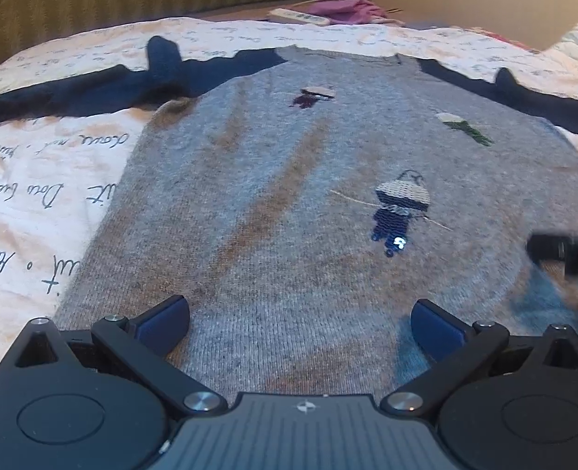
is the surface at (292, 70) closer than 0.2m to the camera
No
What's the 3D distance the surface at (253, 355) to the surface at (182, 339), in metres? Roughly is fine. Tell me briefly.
Somewhere around 0.03m.
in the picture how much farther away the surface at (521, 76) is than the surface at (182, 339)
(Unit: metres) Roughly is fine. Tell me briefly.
by 0.33m
